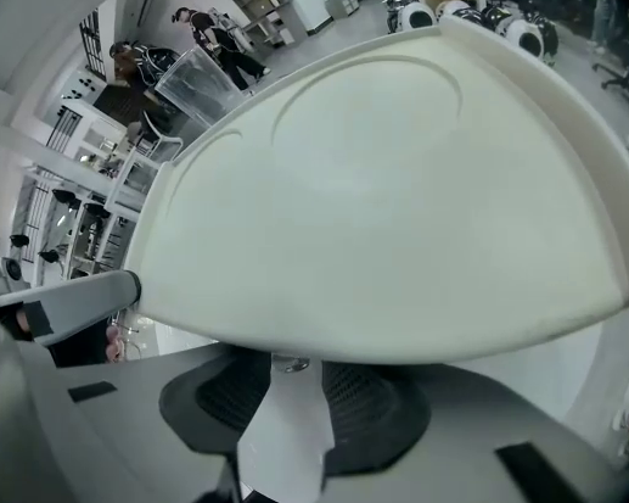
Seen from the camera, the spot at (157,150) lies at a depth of 124.0 cm.
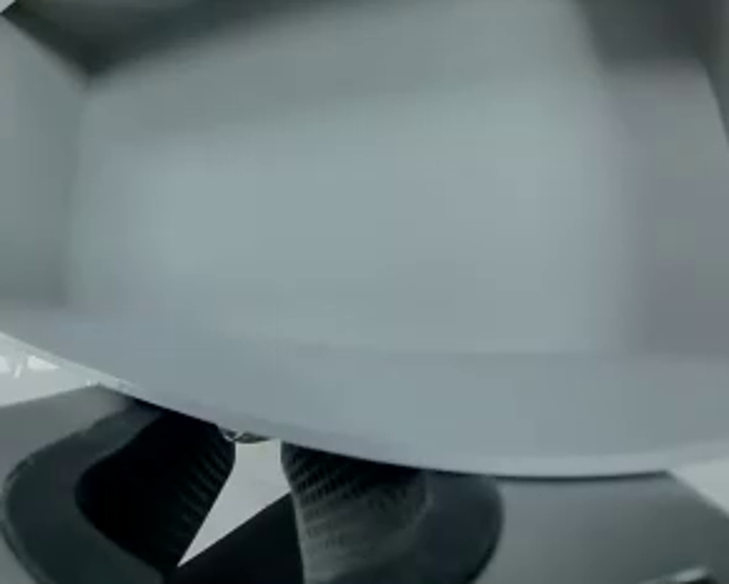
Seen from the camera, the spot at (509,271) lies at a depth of 10.1 cm.
